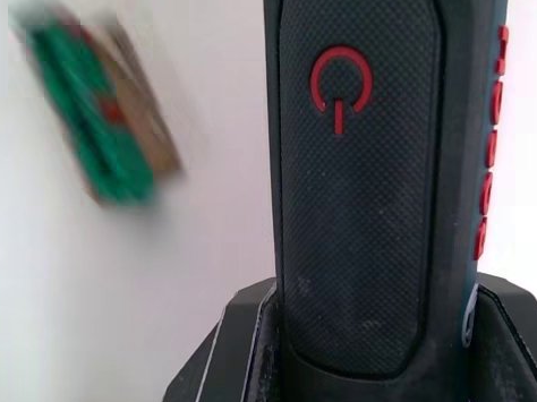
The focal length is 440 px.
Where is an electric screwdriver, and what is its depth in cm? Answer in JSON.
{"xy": [383, 76], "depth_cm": 5.9}
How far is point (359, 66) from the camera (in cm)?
6.0
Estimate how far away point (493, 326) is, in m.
0.073
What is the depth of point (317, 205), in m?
0.068
